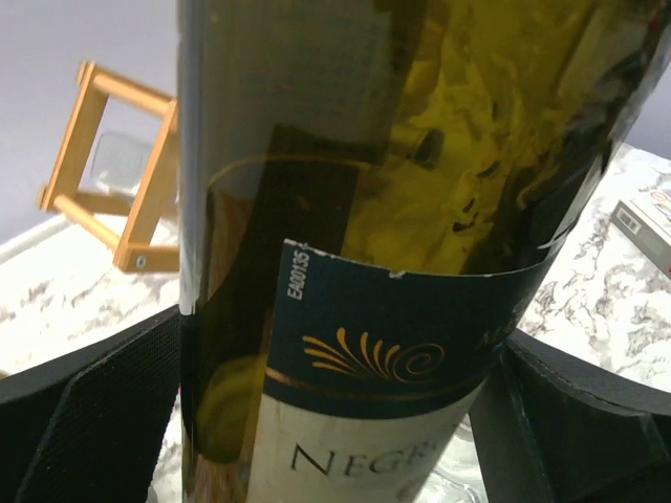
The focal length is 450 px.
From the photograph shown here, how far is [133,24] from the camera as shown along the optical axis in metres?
0.56

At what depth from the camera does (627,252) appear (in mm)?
502

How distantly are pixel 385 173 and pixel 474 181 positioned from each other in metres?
0.01

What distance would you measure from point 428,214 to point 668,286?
0.52 m

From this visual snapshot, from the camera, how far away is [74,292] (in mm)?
516

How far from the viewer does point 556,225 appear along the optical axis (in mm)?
77

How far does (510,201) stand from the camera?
70 mm

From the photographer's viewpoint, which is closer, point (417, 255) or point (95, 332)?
point (417, 255)

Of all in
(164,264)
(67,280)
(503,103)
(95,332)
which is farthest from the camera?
(67,280)

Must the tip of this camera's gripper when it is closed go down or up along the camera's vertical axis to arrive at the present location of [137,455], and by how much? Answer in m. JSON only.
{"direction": "down", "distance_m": 0.029}

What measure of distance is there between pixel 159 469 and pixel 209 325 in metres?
0.35

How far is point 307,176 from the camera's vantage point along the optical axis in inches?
2.72

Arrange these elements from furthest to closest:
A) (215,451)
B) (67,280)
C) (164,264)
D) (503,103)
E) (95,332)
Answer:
(67,280), (95,332), (164,264), (215,451), (503,103)

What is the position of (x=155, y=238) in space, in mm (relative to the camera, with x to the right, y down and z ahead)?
(-145, -11, 369)

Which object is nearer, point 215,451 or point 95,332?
point 215,451

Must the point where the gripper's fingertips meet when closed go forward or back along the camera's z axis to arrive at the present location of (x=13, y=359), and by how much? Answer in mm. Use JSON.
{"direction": "forward", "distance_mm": 312}

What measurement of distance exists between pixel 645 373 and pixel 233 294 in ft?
1.48

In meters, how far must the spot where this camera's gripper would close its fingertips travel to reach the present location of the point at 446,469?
0.28

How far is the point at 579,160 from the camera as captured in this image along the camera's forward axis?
0.230ft

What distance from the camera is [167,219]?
35.6 cm

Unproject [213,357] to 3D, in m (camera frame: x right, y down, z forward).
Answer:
(-0.025, 0.022, 0.093)

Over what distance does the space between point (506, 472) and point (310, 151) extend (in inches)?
3.45

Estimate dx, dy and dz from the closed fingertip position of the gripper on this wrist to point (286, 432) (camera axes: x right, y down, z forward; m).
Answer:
(-0.005, 0.016, -0.058)

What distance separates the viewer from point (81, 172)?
382mm

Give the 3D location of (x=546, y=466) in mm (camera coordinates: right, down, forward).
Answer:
(40, 41, 85)

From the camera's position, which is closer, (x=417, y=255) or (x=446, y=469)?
(x=417, y=255)

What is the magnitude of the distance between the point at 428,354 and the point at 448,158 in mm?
34
